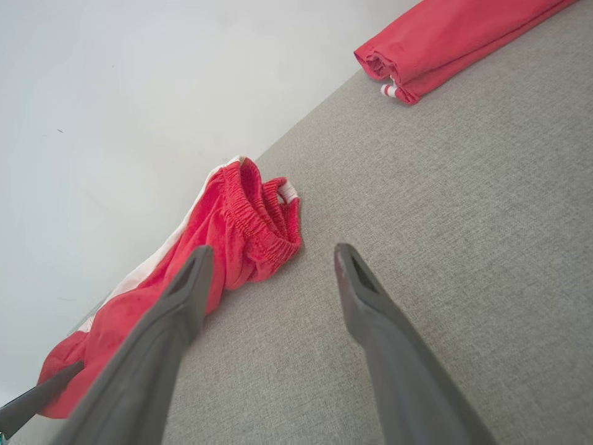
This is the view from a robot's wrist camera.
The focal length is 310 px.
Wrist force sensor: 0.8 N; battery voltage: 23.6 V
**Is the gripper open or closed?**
The gripper is open.

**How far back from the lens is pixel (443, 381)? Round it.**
About 0.06 m.

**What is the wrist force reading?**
The wrist force sensor reads 0.8 N.

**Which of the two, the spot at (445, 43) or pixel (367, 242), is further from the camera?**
The spot at (445, 43).

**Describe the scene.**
Two red cloth items, which look like clothing with white details, lie on a grey textured surface beside a pale wall. One is at the left near the wall and the other is at the top right. Two dark gripper fingers reach in from the bottom of the view.

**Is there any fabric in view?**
Yes, there is fabric in view.

